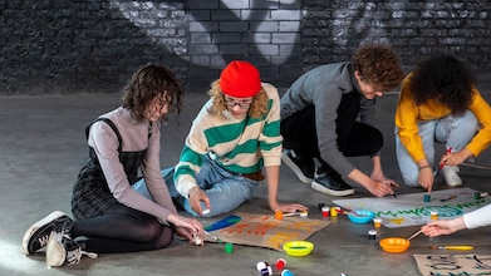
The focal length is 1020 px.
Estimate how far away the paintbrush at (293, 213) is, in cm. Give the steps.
Edges: (282, 214), (308, 213)
Real size across the view ≈ 12.3 cm
Size in pixels = √((308 - 282)² + (214 - 213)²) = 26 px
Distance from the camera = focal length × real size / size in pixels = 1020 × 12.3 / 26 = 482.5 cm
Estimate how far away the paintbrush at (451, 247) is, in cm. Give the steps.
Edges: (434, 248), (473, 248)
Real size across the view ≈ 16.9 cm
Size in pixels = 473 - 434 = 39 px
Distance from the camera = focal length × real size / size in pixels = 1020 × 16.9 / 39 = 442.0 cm
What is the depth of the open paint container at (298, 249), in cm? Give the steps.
Edges: (281, 248), (314, 248)
Real size across the view ≈ 13.2 cm
Size in pixels = 314 - 281 = 33 px
Distance from the camera = focal length × real size / size in pixels = 1020 × 13.2 / 33 = 408.0 cm
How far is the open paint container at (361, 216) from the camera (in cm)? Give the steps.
Edges: (347, 216), (375, 216)
Real size across the view ≈ 13.0 cm
Size in pixels = 375 - 347 = 28 px
Distance from the camera = focal length × real size / size in pixels = 1020 × 13.0 / 28 = 473.6 cm
